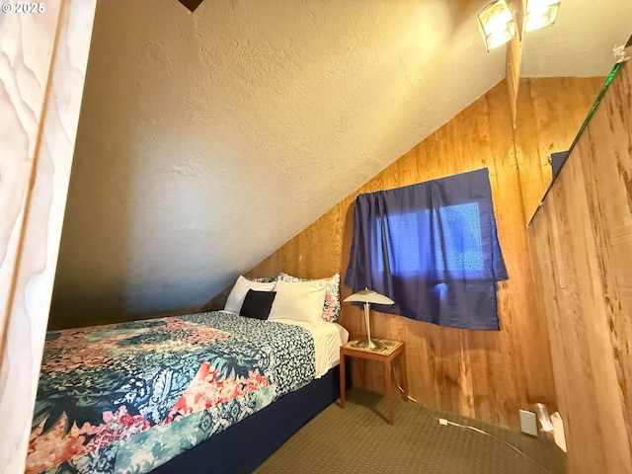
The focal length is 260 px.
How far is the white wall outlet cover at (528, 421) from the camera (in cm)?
166.4
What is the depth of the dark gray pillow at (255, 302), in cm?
253.7
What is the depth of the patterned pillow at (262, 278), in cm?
292.8
